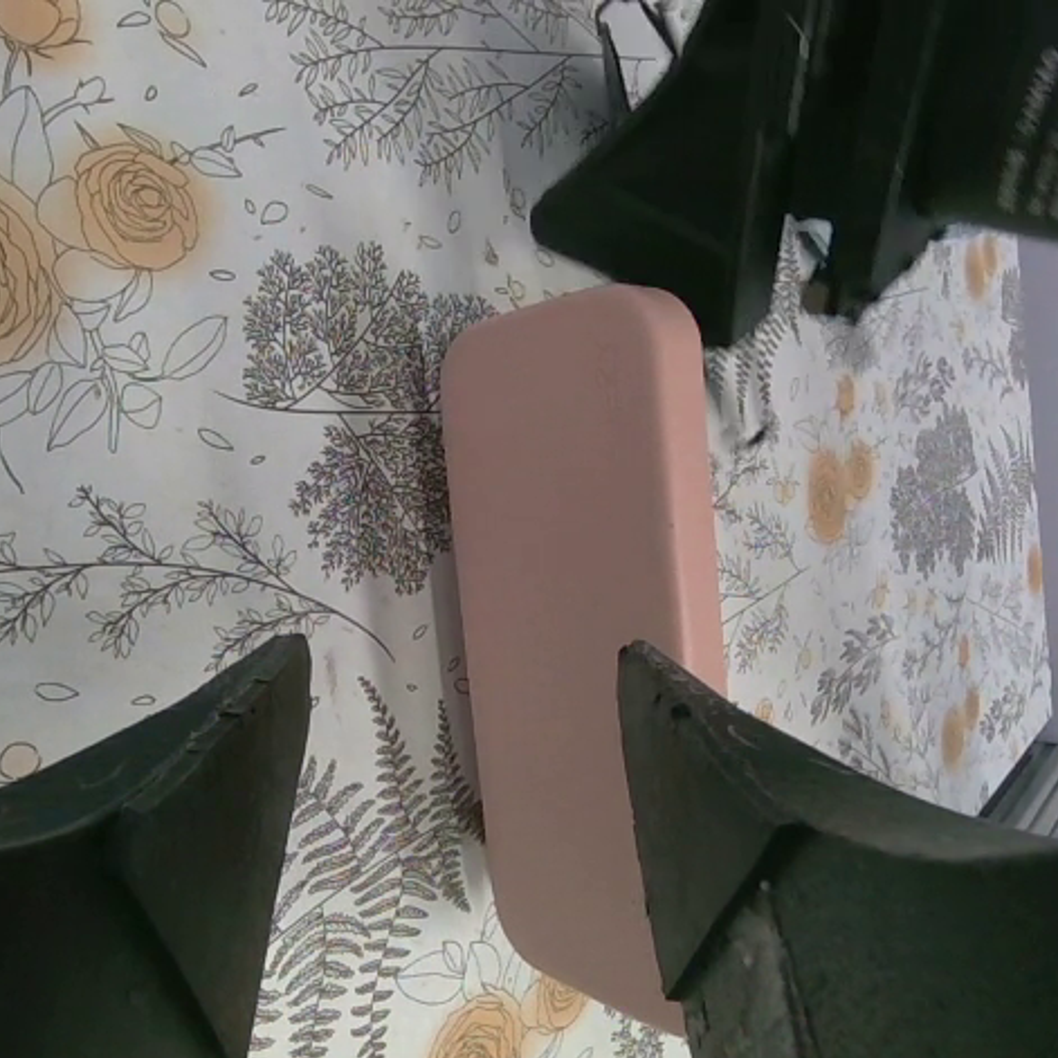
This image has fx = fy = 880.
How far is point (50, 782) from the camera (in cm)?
8.5
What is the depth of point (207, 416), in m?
0.194
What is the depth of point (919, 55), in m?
0.168
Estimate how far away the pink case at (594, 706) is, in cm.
19.8
